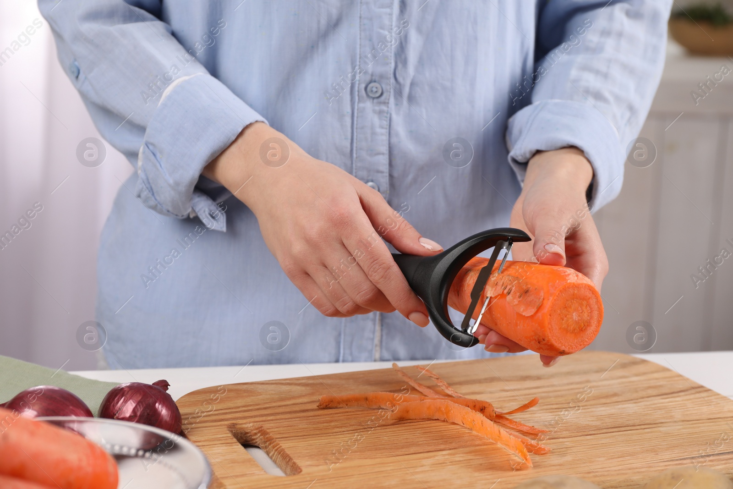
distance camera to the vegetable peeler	0.590 metres
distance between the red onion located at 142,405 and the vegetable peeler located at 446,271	0.203 metres
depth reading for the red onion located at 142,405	0.576 metres
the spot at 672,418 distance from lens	0.642 metres
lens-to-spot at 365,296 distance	0.632 metres
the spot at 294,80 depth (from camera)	0.734 metres
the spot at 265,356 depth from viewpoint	0.770 metres
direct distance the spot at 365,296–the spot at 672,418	0.224 metres
